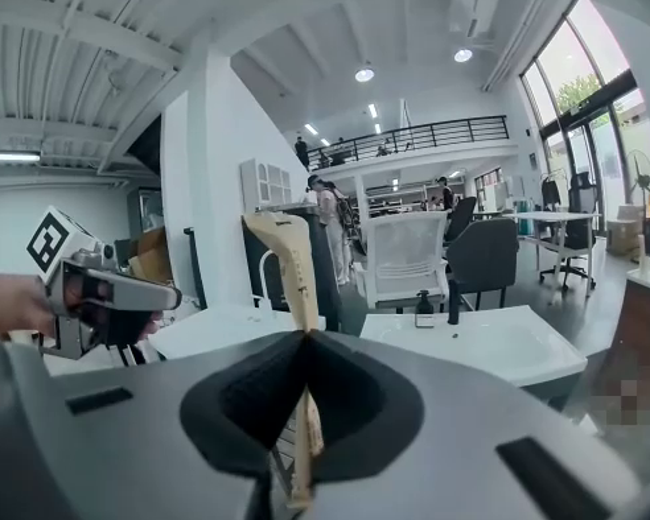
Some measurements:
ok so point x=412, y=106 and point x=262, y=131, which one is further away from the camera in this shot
point x=412, y=106
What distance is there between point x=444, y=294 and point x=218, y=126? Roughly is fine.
around 1691 mm
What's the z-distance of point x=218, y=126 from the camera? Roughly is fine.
around 960 mm
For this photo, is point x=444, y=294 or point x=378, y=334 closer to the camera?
point x=378, y=334
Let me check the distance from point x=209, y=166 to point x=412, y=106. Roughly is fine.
around 6207 mm
